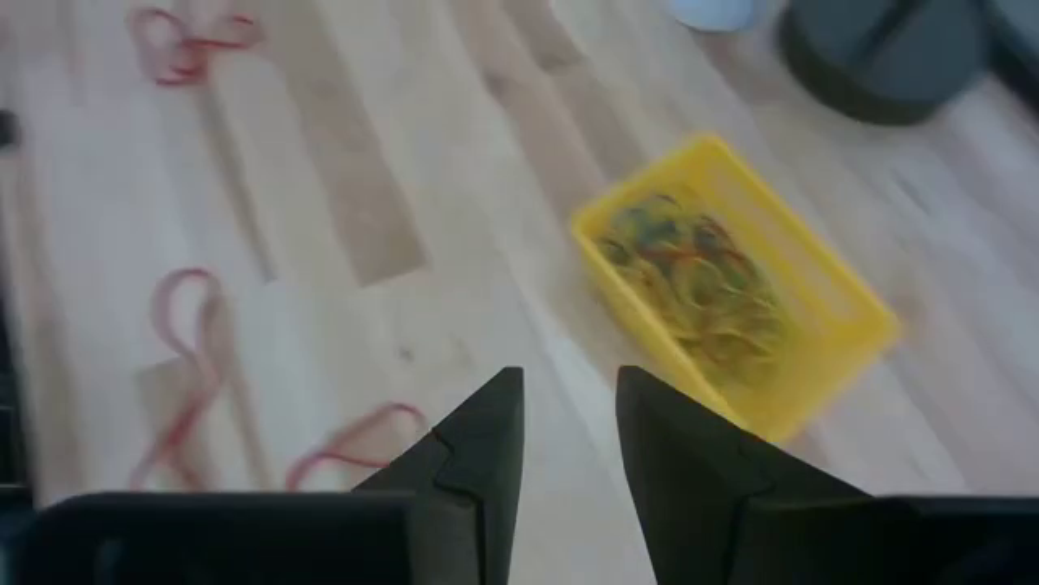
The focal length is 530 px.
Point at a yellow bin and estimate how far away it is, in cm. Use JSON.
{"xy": [841, 325], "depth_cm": 30.3}
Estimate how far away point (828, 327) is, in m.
0.311
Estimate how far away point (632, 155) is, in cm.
37.7
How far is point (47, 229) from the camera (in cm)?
32.1
